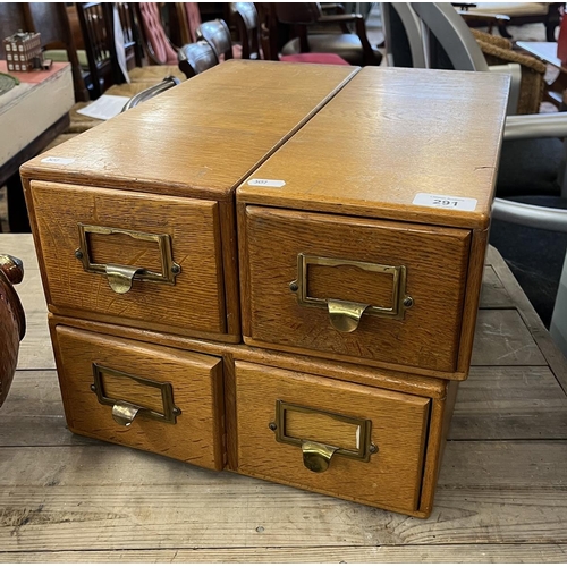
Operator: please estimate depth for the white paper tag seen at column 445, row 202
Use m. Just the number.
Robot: 0.810
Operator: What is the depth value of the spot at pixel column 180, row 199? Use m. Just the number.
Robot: 0.854
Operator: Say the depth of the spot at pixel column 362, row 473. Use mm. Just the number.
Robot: 911
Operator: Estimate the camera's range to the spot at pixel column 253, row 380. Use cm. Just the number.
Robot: 91.1
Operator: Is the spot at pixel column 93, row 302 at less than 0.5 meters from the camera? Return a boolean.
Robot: false
